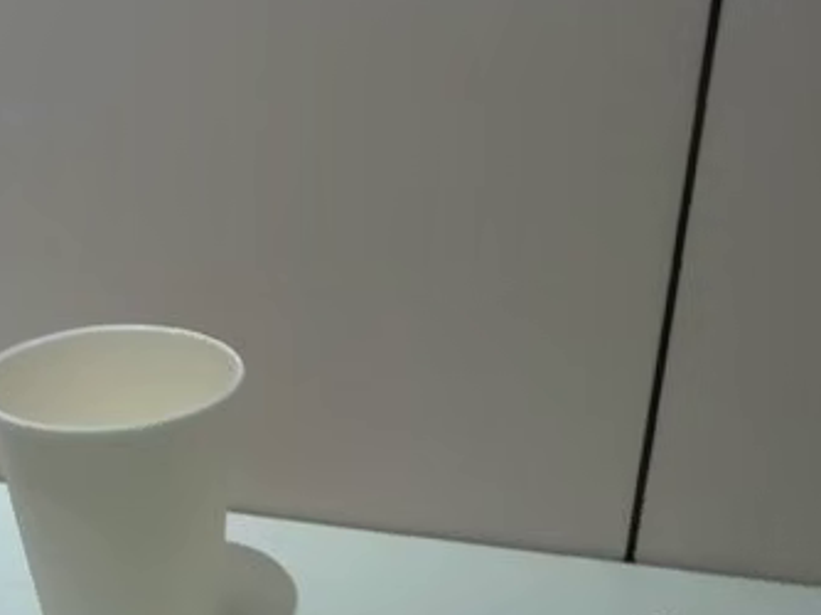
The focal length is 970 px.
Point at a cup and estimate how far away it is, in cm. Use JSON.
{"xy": [106, 404], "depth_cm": 37.7}
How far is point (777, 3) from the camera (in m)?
0.33
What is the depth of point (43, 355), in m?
0.36
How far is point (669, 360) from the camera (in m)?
0.39
